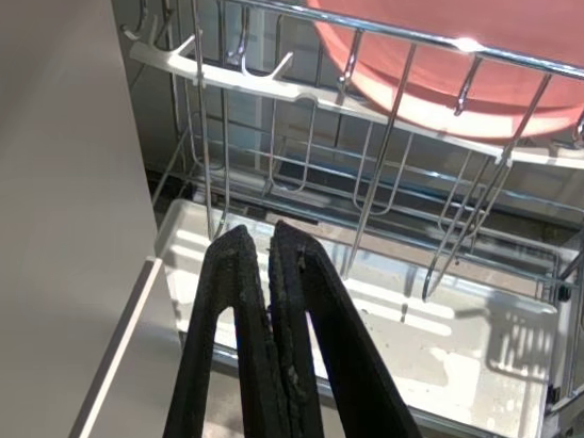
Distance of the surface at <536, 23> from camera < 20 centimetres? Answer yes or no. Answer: no
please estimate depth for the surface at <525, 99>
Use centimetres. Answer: Roughly 42.3 centimetres from the viewpoint.
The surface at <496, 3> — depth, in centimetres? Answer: 41.5 centimetres from the camera.
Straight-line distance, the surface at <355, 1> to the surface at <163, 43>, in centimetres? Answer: It's about 14.5 centimetres.
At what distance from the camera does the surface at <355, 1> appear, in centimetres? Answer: Roughly 41.7 centimetres.
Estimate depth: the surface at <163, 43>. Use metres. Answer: It's about 0.489 metres away.
